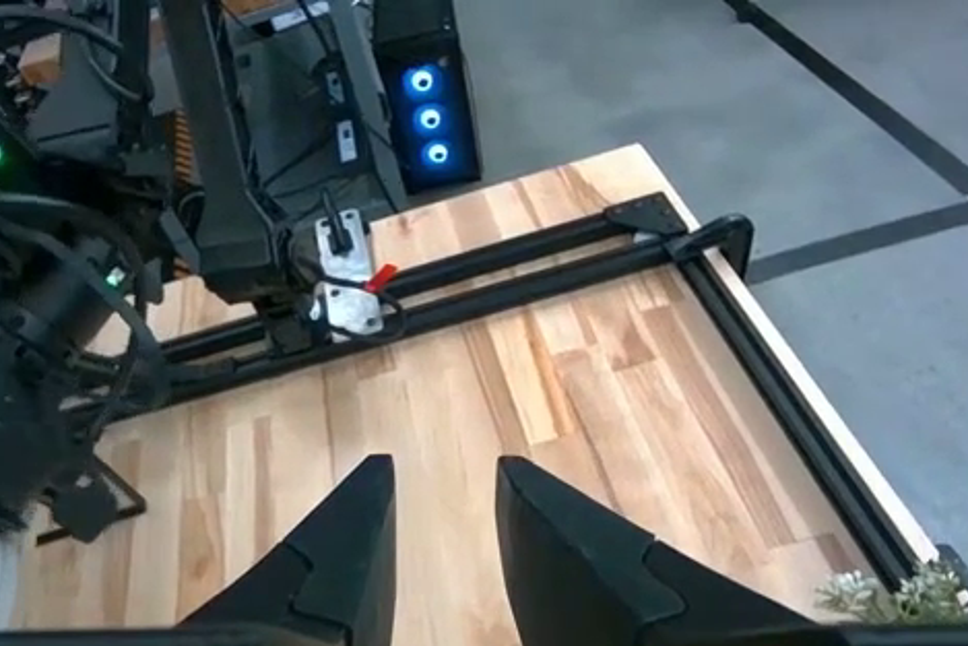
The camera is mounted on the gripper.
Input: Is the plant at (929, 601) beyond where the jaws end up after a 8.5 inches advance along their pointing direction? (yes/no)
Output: no
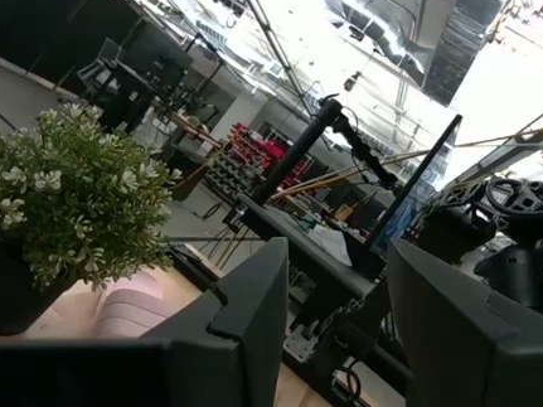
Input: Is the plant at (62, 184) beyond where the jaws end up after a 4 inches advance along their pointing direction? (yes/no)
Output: yes
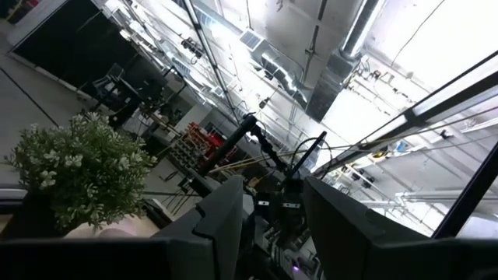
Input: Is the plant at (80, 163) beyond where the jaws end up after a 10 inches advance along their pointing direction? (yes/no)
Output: no
